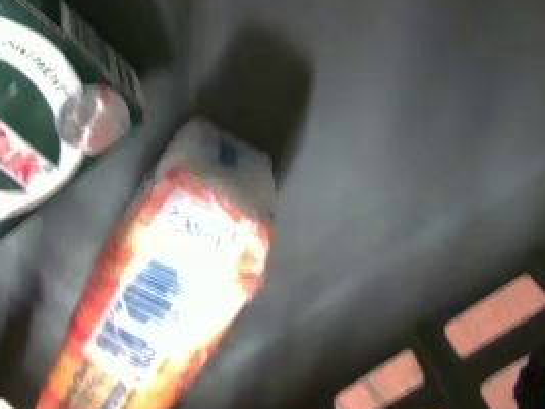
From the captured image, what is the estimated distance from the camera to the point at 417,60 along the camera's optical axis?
18.0 centimetres

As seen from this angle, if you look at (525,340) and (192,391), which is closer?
(525,340)

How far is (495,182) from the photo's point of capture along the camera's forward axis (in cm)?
19.4

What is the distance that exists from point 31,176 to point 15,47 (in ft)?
0.112

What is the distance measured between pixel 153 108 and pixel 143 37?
0.065ft

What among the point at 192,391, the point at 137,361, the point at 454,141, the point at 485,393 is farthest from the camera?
the point at 192,391

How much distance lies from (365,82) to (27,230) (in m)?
0.105

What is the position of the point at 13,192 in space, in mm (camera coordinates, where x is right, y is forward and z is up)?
(-64, 158, 3)

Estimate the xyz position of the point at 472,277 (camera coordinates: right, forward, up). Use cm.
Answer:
(5.7, 20.2, -2.1)

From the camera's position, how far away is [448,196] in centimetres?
19.4

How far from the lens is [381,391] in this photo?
190mm

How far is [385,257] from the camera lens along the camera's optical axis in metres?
0.200

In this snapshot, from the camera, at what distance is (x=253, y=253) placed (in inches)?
5.50

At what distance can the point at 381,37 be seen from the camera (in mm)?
178

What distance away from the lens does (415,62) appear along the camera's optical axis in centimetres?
18.1

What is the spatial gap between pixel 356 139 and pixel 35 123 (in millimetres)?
87

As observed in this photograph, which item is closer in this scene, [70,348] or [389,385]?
[70,348]

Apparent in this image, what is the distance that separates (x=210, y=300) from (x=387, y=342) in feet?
0.271

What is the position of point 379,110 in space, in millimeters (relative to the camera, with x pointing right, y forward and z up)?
(29, 185, 26)

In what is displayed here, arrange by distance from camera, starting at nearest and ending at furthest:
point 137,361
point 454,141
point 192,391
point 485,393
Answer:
point 137,361 → point 485,393 → point 454,141 → point 192,391

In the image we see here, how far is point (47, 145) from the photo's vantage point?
15.3 centimetres

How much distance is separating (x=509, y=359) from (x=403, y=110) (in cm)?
6.8

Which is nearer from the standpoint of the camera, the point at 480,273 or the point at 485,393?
the point at 485,393
